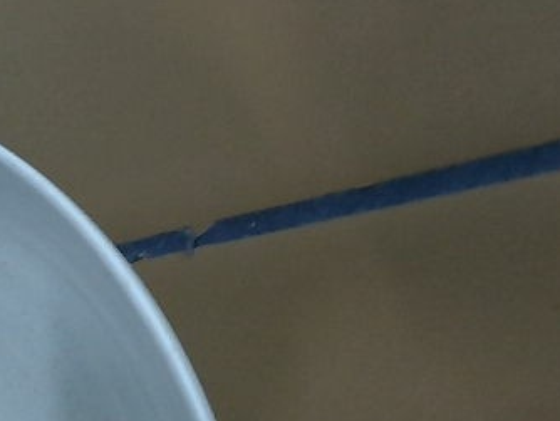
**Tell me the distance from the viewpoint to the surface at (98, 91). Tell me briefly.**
The surface at (98, 91) is at a depth of 32.9cm.

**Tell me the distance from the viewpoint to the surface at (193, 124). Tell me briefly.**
The surface at (193, 124) is at a depth of 31.0cm.

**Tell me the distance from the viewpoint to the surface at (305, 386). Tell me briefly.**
The surface at (305, 386) is at a depth of 28.5cm.

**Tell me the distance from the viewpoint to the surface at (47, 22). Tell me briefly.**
The surface at (47, 22) is at a depth of 34.3cm.

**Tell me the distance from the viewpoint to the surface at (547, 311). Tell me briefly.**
The surface at (547, 311) is at a depth of 25.7cm.

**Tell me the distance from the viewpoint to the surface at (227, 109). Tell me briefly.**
The surface at (227, 109) is at a depth of 30.5cm.

